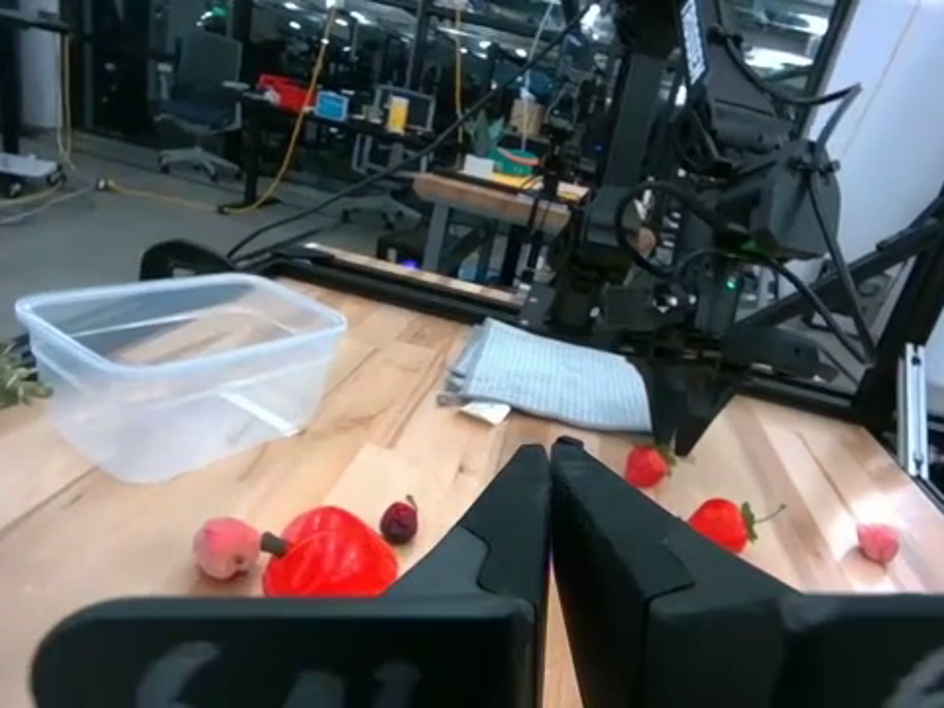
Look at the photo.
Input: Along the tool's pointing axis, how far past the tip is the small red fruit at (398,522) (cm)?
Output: 22.7
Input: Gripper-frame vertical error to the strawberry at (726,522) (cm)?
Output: down 19.1
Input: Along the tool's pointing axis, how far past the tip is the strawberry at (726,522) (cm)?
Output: 26.9
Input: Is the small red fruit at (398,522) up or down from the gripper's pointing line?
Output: down
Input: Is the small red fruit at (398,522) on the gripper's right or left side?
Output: left
